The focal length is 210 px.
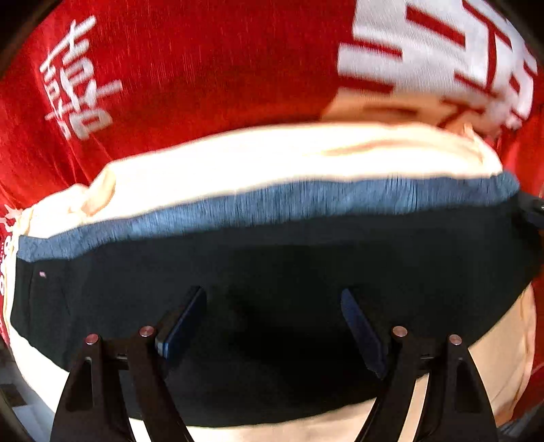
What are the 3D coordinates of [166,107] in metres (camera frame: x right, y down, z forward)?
(-0.088, -0.101, 0.134)

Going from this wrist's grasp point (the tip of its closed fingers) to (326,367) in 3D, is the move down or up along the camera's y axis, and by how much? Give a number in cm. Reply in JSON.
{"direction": "down", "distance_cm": 5.5}

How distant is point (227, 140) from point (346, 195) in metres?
0.120

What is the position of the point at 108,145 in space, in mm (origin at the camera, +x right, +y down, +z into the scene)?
(-171, -90, 154)

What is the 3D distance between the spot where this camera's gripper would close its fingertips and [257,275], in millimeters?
24

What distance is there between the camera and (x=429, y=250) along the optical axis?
5.62 inches

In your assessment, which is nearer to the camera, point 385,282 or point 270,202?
point 385,282

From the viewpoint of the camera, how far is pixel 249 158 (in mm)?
180

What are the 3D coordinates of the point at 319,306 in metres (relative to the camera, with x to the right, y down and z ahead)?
(0.031, 0.052, 0.136)

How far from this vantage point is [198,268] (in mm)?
158

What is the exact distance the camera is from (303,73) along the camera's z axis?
0.391 feet

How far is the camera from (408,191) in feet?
0.530

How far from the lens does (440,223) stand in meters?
0.151

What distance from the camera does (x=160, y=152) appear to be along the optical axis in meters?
0.185

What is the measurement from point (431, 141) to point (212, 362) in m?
0.291

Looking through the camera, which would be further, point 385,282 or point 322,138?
point 322,138

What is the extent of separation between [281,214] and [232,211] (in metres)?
0.042

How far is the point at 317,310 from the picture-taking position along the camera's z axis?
135 millimetres

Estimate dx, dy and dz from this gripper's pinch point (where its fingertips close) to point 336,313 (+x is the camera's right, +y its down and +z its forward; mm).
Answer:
(44, 22, 2)

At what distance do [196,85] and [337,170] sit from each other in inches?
5.35

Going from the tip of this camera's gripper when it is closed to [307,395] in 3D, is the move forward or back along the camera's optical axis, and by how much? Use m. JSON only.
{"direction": "back", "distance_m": 0.023}

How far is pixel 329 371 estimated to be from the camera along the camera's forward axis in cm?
11.4

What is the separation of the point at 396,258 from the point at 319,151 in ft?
0.368

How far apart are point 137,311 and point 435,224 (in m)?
0.276

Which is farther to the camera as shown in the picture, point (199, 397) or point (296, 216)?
point (296, 216)
